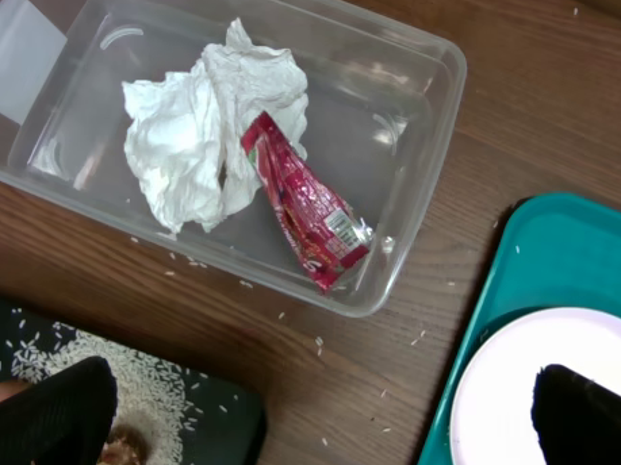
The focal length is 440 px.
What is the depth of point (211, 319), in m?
0.353
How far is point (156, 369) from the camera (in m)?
0.341
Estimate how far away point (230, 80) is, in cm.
34.8
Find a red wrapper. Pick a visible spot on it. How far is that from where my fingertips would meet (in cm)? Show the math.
Where the fingertips would meet: at (322, 382), depth ≈ 9.5 cm
Red wrapper: at (326, 234), depth ≈ 34.3 cm
Ahead = object depth − fingertip depth = 34.3 − 9.5 = 24.8 cm
Right of the fingertips ≈ 0.1 cm
Down from the fingertips ≈ -2.8 cm
Straight-line distance = √(ahead² + right² + down²) = √(24.8² + 0.1² + (-2.8)²) = 25.0 cm
